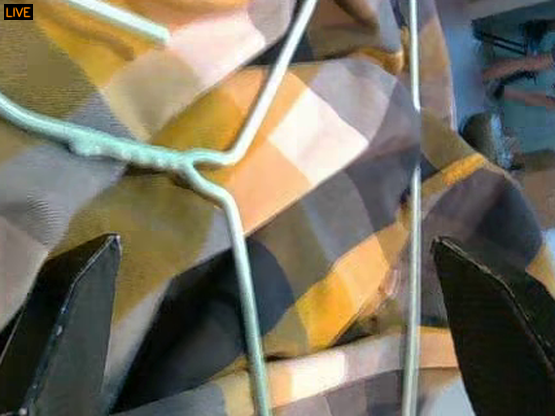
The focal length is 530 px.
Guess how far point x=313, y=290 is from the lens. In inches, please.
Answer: 6.9 in
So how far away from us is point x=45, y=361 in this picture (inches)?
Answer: 2.7 in
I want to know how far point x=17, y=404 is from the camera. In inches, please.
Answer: 2.5 in
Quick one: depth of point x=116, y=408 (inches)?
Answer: 4.7 in
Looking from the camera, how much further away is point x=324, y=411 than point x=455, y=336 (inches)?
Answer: 2.9 in
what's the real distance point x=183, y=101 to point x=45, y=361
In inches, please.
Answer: 3.0 in
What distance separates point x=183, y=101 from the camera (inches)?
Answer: 5.0 in
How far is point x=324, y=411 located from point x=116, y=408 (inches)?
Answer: 3.3 in
